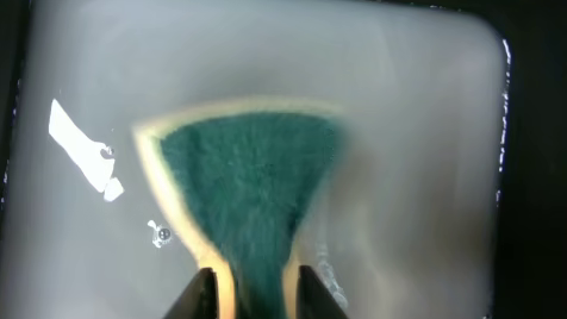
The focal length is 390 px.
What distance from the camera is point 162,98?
0.13 meters

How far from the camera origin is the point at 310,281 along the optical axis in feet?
0.28

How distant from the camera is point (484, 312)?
14.3cm

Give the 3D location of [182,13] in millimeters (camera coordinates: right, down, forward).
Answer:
(-36, -52, 134)

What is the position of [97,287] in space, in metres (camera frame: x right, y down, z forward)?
(-0.064, 0.044, 0.129)

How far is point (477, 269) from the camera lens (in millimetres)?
143

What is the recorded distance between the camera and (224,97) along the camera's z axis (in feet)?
0.44

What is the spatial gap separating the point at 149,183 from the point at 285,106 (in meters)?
0.06

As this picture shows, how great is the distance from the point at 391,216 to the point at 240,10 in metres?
0.09

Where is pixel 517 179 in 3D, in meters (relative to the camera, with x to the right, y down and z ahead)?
(0.080, 0.007, 0.137)

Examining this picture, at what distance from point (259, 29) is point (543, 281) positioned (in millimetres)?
123

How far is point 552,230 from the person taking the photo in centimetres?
12.4

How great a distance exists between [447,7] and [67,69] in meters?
0.14

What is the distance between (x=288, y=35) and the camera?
0.14 metres

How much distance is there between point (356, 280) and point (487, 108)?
0.08 meters

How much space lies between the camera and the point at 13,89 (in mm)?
124

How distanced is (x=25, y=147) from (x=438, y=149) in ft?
0.48

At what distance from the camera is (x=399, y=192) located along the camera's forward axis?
14.1 cm
